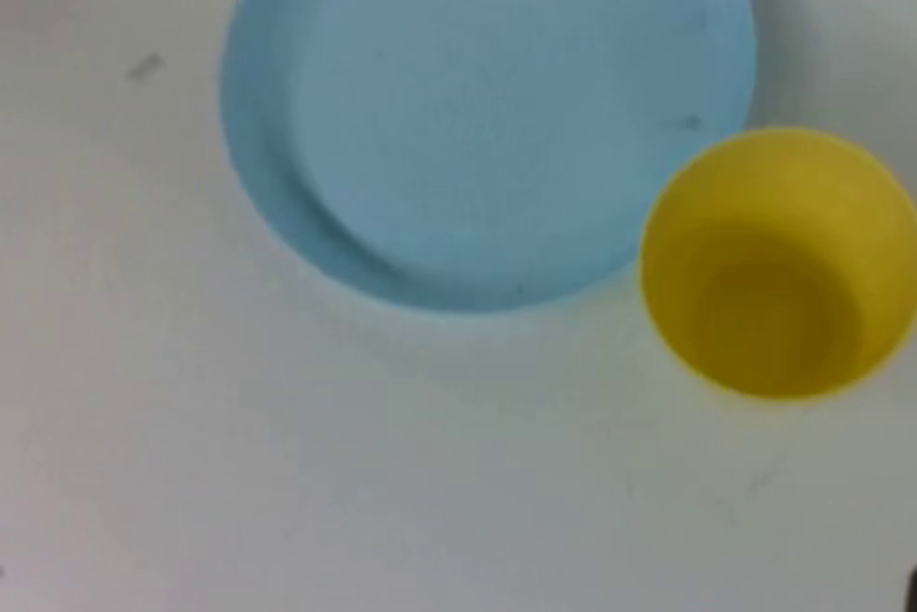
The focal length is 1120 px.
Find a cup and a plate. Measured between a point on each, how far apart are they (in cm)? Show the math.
Cup: pixel (784, 261), depth ≈ 38.3 cm
Plate: pixel (490, 82), depth ≈ 40.8 cm
Gap across the image ≈ 12.2 cm
Depth gap = 40.8 - 38.3 = 2.5 cm
Distance = √(gap across the image² + depth gap²) = √(12.2² + 2.5²) = 12.5 cm
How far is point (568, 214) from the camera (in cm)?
39.6
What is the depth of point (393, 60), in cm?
41.2
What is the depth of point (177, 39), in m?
0.426
